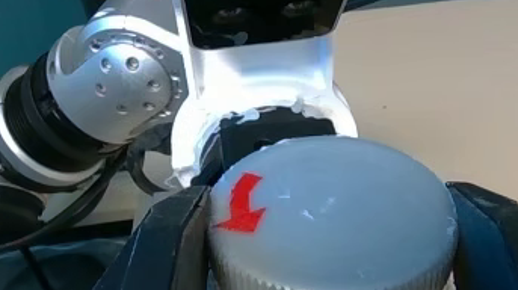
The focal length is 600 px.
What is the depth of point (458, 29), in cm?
69.0
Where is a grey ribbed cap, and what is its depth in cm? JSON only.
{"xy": [336, 218], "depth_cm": 11.8}
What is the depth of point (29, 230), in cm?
35.3
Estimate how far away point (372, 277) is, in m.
0.107
